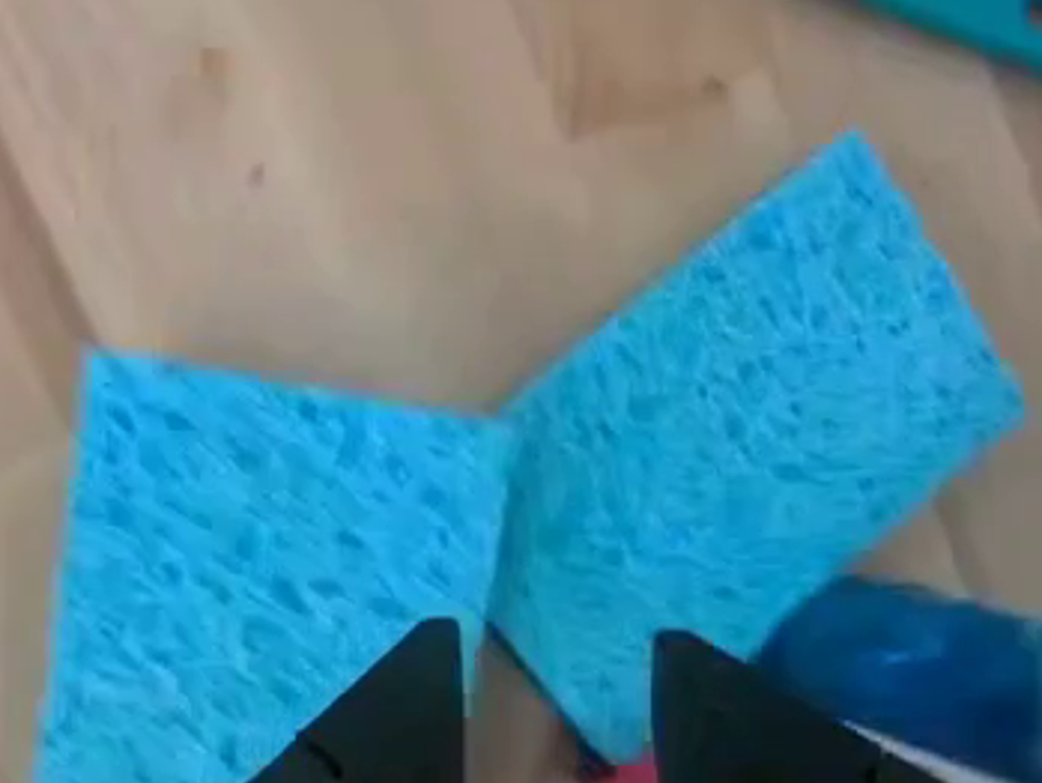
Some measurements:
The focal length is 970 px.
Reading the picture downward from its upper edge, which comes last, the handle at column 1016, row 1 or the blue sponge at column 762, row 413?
The blue sponge
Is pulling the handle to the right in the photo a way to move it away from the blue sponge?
Yes
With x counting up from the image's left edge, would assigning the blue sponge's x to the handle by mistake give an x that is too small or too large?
Too small
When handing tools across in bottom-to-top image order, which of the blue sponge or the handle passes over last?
The handle
